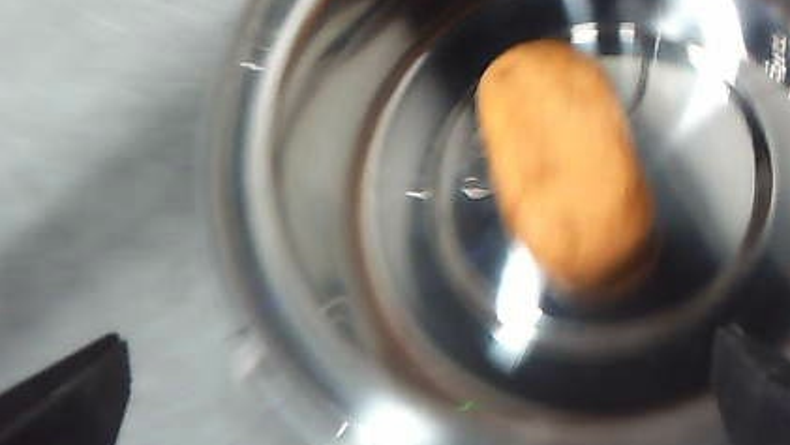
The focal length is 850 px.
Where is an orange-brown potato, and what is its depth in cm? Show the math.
Pixel: (569, 184)
Opposite edges: (526, 44), (601, 286)
Size in the image = √((601 − 526)² + (286 − 44)²) = 253 px
Physical size ≈ 9.3 cm
Depth = focal length × physical size / size in the image = 850 × 9.3 / 253 = 31.2 cm
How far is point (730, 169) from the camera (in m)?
0.339
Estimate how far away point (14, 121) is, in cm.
51.8
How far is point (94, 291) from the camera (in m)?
0.452
